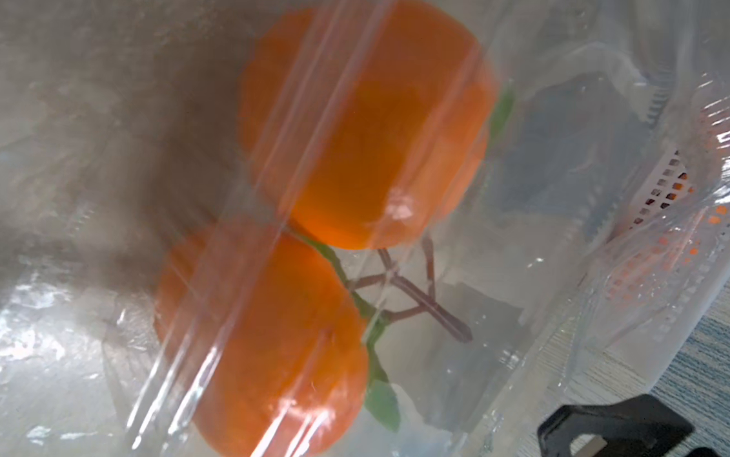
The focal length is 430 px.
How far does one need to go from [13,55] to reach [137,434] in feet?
0.387

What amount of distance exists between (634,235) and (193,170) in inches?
20.52

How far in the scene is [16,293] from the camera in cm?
9.5

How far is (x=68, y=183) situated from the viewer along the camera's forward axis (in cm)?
9.6

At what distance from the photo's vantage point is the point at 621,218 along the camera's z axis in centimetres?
53.6

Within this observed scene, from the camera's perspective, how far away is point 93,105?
9.5cm

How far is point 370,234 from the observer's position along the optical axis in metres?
0.119

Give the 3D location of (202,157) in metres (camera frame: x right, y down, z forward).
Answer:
(-0.047, -0.019, 0.121)

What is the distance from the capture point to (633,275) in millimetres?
509

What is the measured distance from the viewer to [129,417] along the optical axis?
13.4 centimetres

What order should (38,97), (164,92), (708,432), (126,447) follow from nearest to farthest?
(38,97) → (164,92) → (126,447) → (708,432)

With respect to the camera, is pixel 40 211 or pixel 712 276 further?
pixel 712 276

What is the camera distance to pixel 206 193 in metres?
0.126

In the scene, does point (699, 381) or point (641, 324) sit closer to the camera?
point (641, 324)

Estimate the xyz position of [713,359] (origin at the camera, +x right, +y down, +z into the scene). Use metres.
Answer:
(0.484, 0.178, 0.682)

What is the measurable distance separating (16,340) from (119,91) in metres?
0.066

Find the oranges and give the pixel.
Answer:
[262,351]

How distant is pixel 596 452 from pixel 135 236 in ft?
0.666
